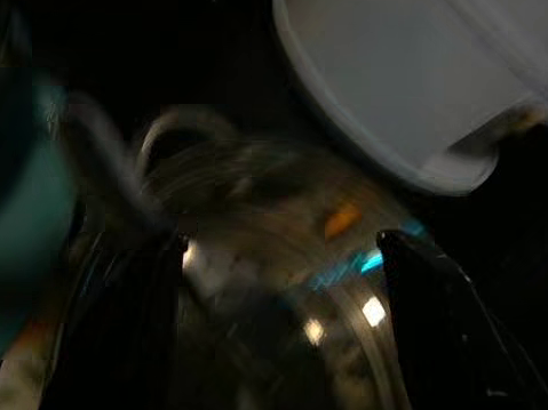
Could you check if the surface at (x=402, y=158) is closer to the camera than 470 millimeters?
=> Yep
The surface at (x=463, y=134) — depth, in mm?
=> The distance from the camera to the surface at (x=463, y=134) is 287 millimeters.
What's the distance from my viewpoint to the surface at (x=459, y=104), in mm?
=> The camera sees the surface at (x=459, y=104) at a depth of 274 millimeters.
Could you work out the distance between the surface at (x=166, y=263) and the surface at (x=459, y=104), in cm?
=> distance from the surface at (x=166, y=263) to the surface at (x=459, y=104) is roughly 23.5 centimeters
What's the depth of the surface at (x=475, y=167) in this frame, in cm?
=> The distance from the camera to the surface at (x=475, y=167) is 34.1 centimeters.
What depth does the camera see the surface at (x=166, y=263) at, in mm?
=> Measured from the camera, the surface at (x=166, y=263) is 90 millimeters away.
